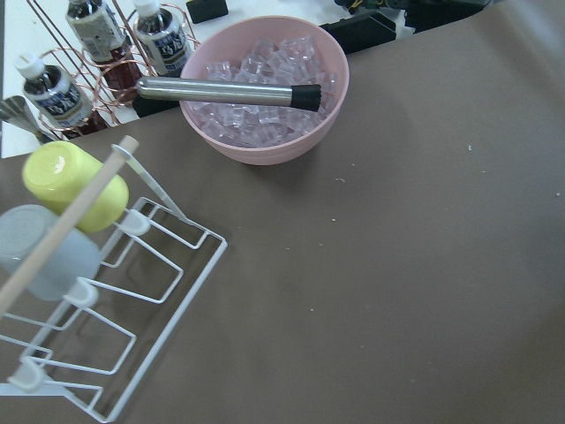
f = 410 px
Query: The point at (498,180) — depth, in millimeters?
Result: ~496 millimeters
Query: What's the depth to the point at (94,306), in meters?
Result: ~0.494 meters
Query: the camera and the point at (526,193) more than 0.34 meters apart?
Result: yes
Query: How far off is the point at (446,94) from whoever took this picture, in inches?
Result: ~21.9 inches
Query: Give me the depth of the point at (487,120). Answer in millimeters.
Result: ~531 millimeters
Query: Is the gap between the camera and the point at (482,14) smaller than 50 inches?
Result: yes
